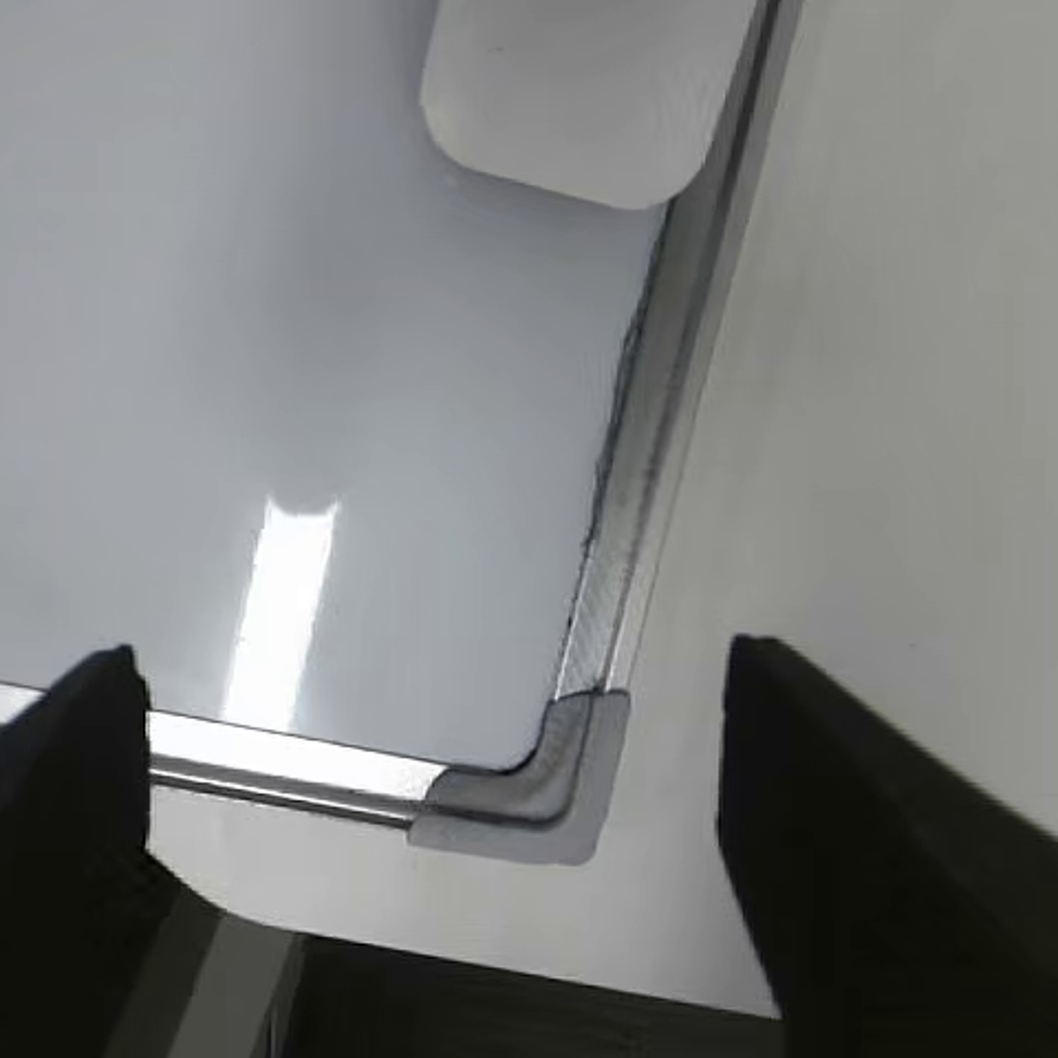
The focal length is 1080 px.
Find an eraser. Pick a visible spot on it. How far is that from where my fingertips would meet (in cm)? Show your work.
Where the fingertips would meet: at (433, 716), depth ~ 12.1 cm
Eraser: at (580, 100), depth ~ 23.5 cm
Forward = object depth - fingertip depth = 23.5 - 12.1 = 11.4 cm
Right of the fingertips ~ 3.1 cm
Down from the fingertips ~ -11.0 cm
Total distance = sqrt(forward**2 + right**2 + down**2) = sqrt(11.4**2 + 3.1**2 + (-11.0)**2) = 16.1 cm
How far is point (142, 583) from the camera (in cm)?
26.3
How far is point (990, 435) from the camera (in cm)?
27.3
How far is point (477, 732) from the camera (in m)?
0.267
